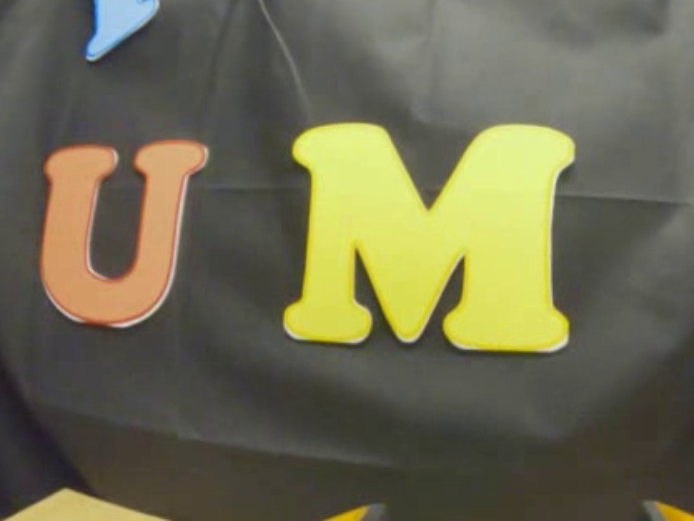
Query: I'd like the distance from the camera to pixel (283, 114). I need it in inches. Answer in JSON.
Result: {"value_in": 27.6}
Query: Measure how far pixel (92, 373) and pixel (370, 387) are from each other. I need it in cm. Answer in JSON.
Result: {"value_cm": 42.4}
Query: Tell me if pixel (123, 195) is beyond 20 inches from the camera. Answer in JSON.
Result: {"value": true}
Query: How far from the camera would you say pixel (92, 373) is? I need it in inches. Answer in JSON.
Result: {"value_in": 28.3}
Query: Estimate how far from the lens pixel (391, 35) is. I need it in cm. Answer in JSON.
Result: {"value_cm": 68.7}
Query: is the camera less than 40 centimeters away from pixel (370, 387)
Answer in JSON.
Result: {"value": false}
